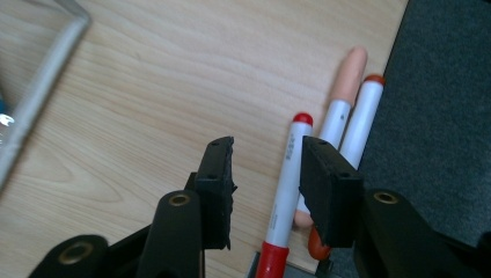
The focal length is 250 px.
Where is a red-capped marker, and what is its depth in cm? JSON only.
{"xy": [292, 174], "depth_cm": 16.7}
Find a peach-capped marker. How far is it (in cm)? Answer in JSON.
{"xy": [350, 74], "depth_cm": 17.9}
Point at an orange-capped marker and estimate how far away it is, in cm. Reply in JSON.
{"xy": [365, 109], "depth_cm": 17.5}
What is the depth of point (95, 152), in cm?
18.2
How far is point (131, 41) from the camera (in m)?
0.198
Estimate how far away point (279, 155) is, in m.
0.183
